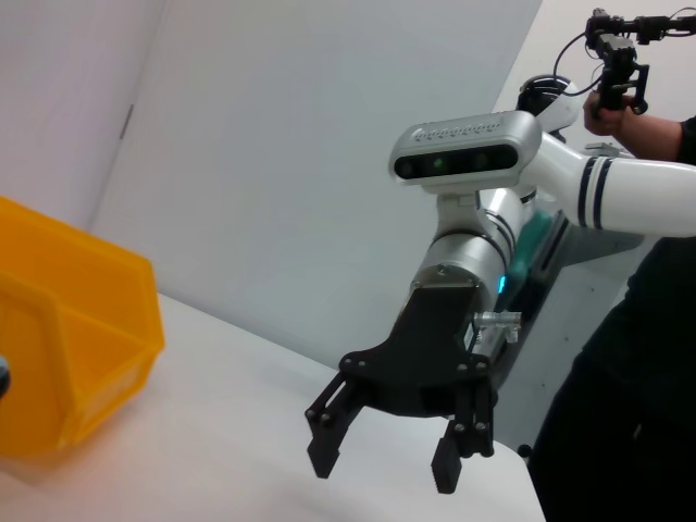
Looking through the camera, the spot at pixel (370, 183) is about eighty centimetres away.
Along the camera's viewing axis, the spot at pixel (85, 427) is forty-three centimetres out.
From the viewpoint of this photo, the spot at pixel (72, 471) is forty-four centimetres away.
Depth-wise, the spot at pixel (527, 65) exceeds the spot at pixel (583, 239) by fifty-one centimetres.
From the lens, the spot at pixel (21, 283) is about thirty-nine centimetres away.
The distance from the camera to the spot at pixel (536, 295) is two hundred two centimetres.
